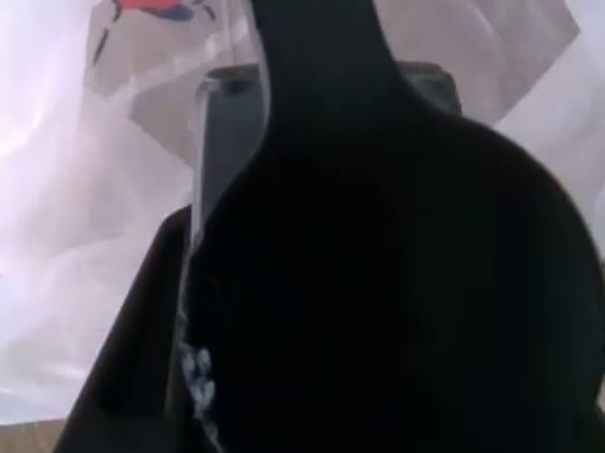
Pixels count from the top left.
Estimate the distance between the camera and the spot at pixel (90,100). 25.1 cm
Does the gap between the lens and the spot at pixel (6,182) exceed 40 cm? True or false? false
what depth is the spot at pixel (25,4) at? 19.0 cm
